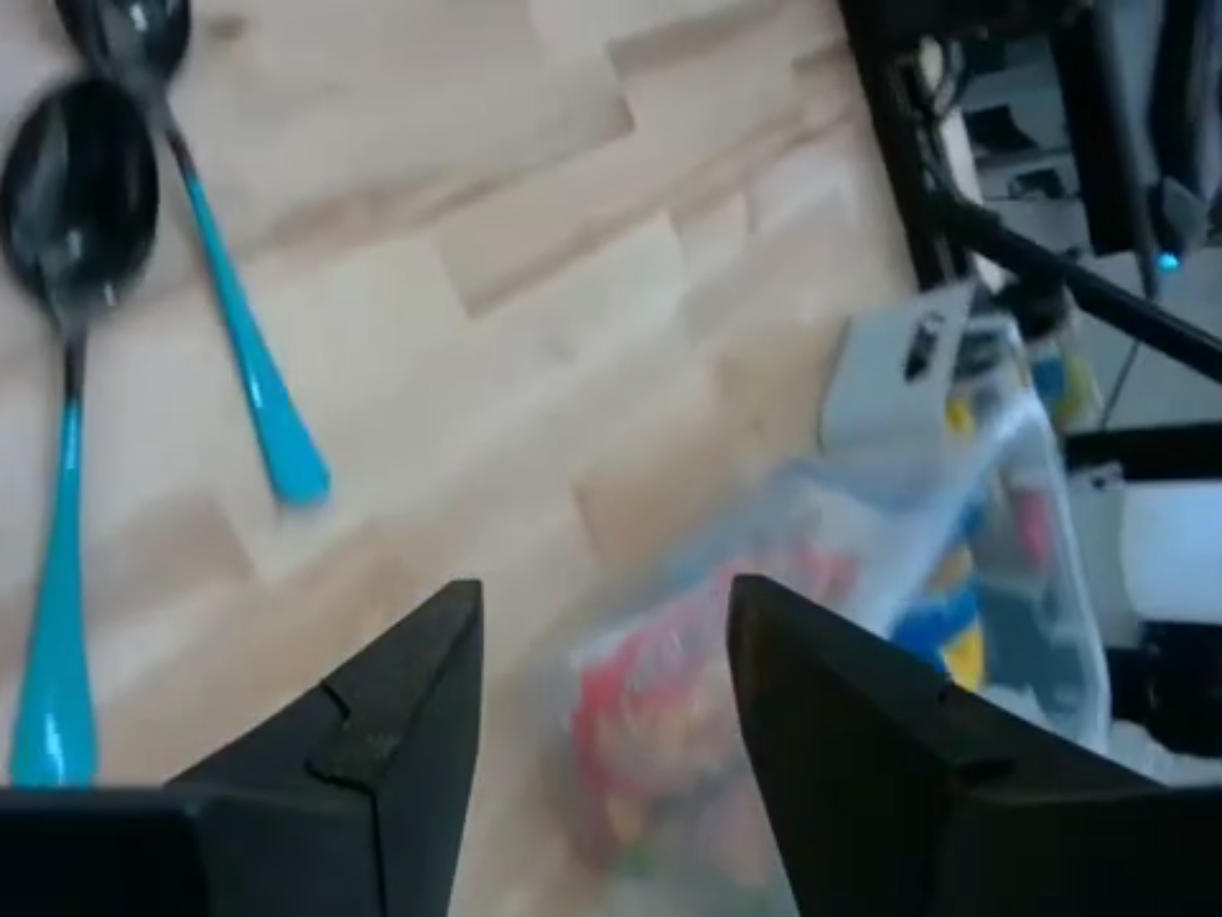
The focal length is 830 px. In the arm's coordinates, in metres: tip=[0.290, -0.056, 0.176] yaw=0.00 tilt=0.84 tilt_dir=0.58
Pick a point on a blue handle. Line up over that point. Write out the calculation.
Blue handle: at (299, 469)
Going straight down, the gripper lands at: (146, 564)
Error right in the image ≈ 0.048 m
Error up in the image ≈ 0.031 m
Image right, in the arm's axes = (cos(yaw), sin(yaw)) = (cos(0.00), sin(0.00)) = (1.000, 0.000)
Image up, in the arm's axes = (-sin(yaw), cos(yaw)) = (0.000, 1.000)
Move = error right × image right + error up × image up = 0.048 × (1.000, 0.000) + 0.031 × (0.000, 1.000) = (0.048, 0.031) m
Goal = tip + move = (0.290, -0.056) + (0.048, 0.031) = (0.338, -0.025) m
Length of the move = √(0.048² + 0.031²) = 0.057 m
Lined up to begin with (within 0.02 m)? 0.057 ≥ 0.02, so no
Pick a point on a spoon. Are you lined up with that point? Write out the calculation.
Spoon: at (77, 199)
Going straight down, the gripper lands at: (146, 564)
Error right in the image ≈ -0.027 m
Error up in the image ≈ 0.101 m
Image right, in the arm's axes = (cos(yaw), sin(yaw)) = (cos(0.00), sin(0.00)) = (1.000, 0.000)
Image up, in the arm's axes = (-sin(yaw), cos(yaw)) = (0.000, 1.000)
Move = error right × image right + error up × image up = -0.027 × (1.000, 0.000) + 0.101 × (0.000, 1.000) = (-0.027, 0.101) m
Goal = tip + move = (0.290, -0.056) + (-0.027, 0.101) = (0.263, 0.045) m
Length of the move = √((-0.027)² + 0.101²) = 0.105 m
Lined up (within 0.02 m)? 0.105 ≥ 0.02, so no
